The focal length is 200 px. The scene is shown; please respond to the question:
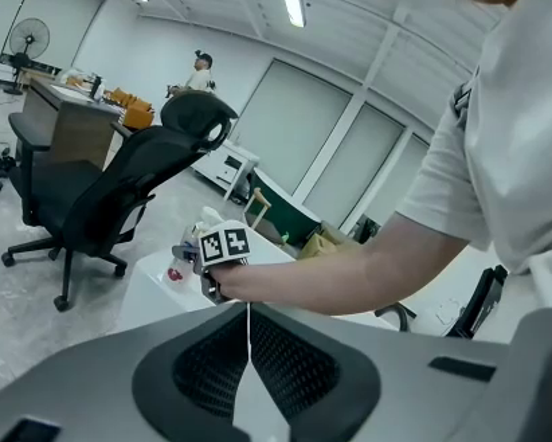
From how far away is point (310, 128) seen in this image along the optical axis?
314.5cm

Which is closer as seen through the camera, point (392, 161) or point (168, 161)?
point (168, 161)

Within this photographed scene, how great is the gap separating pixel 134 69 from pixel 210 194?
12.678ft

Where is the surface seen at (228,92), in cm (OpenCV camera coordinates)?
(-79.5, -231.8, 316.1)

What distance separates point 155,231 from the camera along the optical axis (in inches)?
57.44

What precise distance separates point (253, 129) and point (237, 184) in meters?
1.054

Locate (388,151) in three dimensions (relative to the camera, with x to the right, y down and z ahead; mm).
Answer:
(1848, -1098, 3022)

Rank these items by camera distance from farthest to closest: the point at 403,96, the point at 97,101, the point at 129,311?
the point at 403,96, the point at 97,101, the point at 129,311

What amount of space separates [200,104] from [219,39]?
4.082 metres

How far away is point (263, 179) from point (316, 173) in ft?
3.142

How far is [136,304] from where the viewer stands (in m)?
0.512

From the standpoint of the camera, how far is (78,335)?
22.25 inches

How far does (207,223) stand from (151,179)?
16.22 inches

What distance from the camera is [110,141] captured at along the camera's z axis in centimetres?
111.3

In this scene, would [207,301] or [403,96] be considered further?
[403,96]

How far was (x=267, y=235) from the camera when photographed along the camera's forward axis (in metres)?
1.641

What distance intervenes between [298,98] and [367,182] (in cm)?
177.4

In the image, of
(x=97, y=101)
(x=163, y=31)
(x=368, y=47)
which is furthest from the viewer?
(x=163, y=31)

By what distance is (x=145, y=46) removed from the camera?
3127 mm

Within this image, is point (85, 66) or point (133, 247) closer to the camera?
point (133, 247)

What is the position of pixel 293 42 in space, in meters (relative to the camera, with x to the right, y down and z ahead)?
(0.374, -2.899, 2.646)

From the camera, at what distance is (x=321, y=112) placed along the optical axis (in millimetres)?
3055

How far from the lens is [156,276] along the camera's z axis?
0.488m
